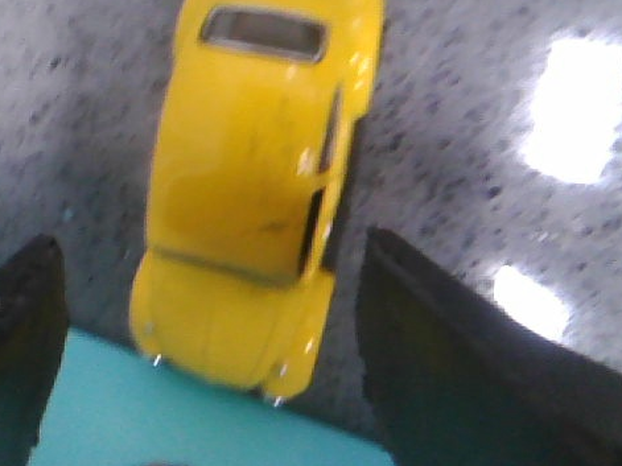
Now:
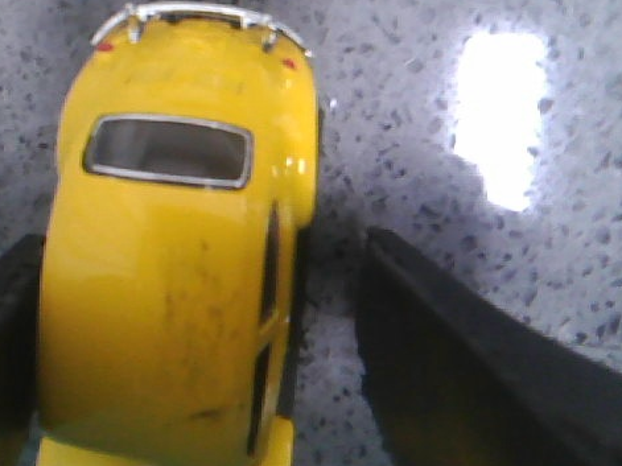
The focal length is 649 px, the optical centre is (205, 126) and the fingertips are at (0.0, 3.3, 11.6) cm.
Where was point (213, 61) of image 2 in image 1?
out of view
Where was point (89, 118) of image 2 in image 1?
[206, 6]
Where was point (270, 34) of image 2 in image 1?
out of view
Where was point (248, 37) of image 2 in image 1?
out of view
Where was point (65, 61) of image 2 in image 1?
out of view
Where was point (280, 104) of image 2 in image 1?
[353, 11]
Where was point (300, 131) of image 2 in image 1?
[366, 33]
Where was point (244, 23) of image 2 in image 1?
out of view
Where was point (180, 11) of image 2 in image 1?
out of view
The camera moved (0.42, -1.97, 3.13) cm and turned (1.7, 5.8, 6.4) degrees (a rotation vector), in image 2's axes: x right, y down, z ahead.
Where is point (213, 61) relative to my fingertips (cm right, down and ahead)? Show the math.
Same point in image 1: out of view, so can't triangulate
Depth by eye ~ 9.9 cm
Right of the camera = (x - centre x) * depth / focal length = (213 - 205) * 9.9 / 649 = 0.1 cm
Down from the camera = (y - centre y) * depth / focal length = (61 - 126) * 9.9 / 649 = -1.0 cm
Offset = (right, down, depth) - fingertips = (0.1, -1.0, 9.9) - (0.0, 3.3, 11.6) = (0.1, -4.3, -1.7) cm
Between the fingers? no
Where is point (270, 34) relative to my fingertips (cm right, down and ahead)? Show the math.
Same point in image 1: out of view, so can't triangulate
Depth by eye ~ 10.6 cm
Right of the camera = (x - centre x) * depth / focal length = (270 - 205) * 10.6 / 649 = 1.1 cm
Down from the camera = (y - centre y) * depth / focal length = (34 - 126) * 10.6 / 649 = -1.5 cm
Offset = (right, down, depth) - fingertips = (1.1, -1.5, 10.6) - (0.0, 3.3, 11.6) = (1.1, -4.8, -1.0) cm
Between the fingers? no
